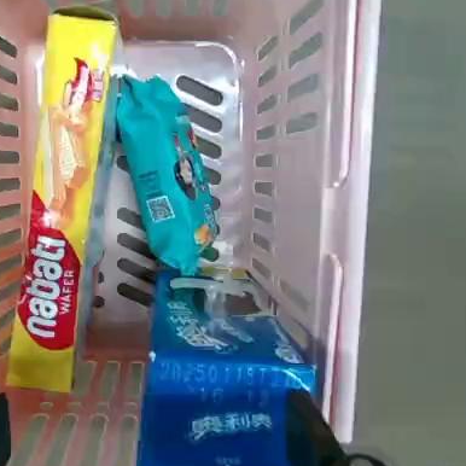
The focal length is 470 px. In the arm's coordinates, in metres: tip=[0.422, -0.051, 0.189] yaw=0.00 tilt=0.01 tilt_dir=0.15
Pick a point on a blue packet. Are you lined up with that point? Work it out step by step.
Blue packet: pixel (223, 402)
Where the gripper would land: (152, 383)
Error right in the picture ≈ 0.025 m
Error up in the picture ≈ -0.007 m
Picture right, in the arm's axes = (cos(yaw), sin(yaw)) = (cos(0.00), sin(0.00)) = (1.000, 0.000)
Picture up, in the arm's axes = (-sin(yaw), cos(yaw)) = (0.000, 1.000)
Move = error right × picture right + error up × picture up = 0.025 × (1.000, 0.000) + (-0.007) × (0.000, 1.000) = (0.025, -0.007) m
Target = tip + move = (0.422, -0.051) + (0.025, -0.007) = (0.447, -0.058) m
Length of the move = √(0.025² + (-0.007)²) = 0.026 m
Lined up (within 0.02 m)? 0.026 ≥ 0.02, so no
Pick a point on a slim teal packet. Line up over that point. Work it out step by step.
Slim teal packet: pixel (165, 174)
Where the gripper would land: (152, 383)
Error right in the picture ≈ 0.004 m
Error up in the picture ≈ 0.073 m
Picture right, in the arm's axes = (cos(yaw), sin(yaw)) = (cos(0.00), sin(0.00)) = (1.000, 0.000)
Picture up, in the arm's axes = (-sin(yaw), cos(yaw)) = (0.000, 1.000)
Move = error right × picture right + error up × picture up = 0.004 × (1.000, 0.000) + 0.073 × (0.000, 1.000) = (0.004, 0.073) m
Target = tip + move = (0.422, -0.051) + (0.004, 0.073) = (0.426, 0.022) m
Length of the move = √(0.004² + 0.073²) = 0.073 m
Lined up before moving (within 0.02 m)? 0.073 ≥ 0.02, so no
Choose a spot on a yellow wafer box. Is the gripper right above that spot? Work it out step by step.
Yellow wafer box: pixel (60, 252)
Where the gripper would land: (152, 383)
Error right in the picture ≈ -0.049 m
Error up in the picture ≈ 0.034 m
Picture right, in the arm's axes = (cos(yaw), sin(yaw)) = (cos(0.00), sin(0.00)) = (1.000, 0.000)
Picture up, in the arm's axes = (-sin(yaw), cos(yaw)) = (0.000, 1.000)
Move = error right × picture right + error up × picture up = -0.049 × (1.000, 0.000) + 0.034 × (0.000, 1.000) = (-0.049, 0.034) m
Target = tip + move = (0.422, -0.051) + (-0.049, 0.034) = (0.373, -0.017) m
Length of the move = √((-0.049)² + 0.034²) = 0.060 m
Lined up (within 0.02 m)? 0.060 ≥ 0.02, so no
